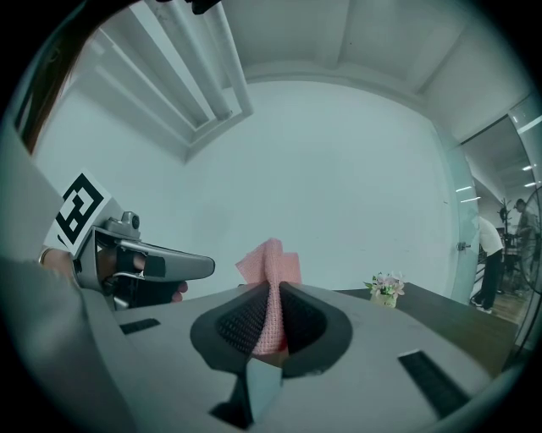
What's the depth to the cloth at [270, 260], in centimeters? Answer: 12.0 cm
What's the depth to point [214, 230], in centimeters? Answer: 83.1 cm
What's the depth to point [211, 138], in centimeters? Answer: 94.7 cm
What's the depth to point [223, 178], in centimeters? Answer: 87.7 cm
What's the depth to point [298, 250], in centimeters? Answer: 75.2 cm
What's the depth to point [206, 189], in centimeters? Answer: 88.2 cm
